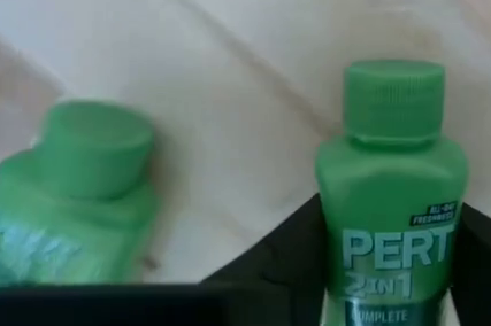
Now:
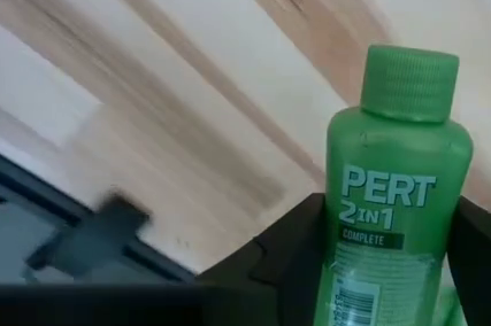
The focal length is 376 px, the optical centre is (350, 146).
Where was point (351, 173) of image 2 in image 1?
moved
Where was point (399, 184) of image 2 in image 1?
moved
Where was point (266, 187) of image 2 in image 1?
out of view
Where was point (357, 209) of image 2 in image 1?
moved
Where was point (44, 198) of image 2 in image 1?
out of view
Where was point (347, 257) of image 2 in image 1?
moved
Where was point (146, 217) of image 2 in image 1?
out of view
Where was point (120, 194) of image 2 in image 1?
out of view
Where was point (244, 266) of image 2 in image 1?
on the gripper
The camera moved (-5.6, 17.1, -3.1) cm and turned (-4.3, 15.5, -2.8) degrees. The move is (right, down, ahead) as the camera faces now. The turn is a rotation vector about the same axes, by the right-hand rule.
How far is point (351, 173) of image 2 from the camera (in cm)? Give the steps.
Same point in image 1: it moved, so can't triangulate
Depth ≈ 8.6 cm
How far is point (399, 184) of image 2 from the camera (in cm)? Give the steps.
Same point in image 1: it moved, so can't triangulate
Depth ≈ 8.3 cm
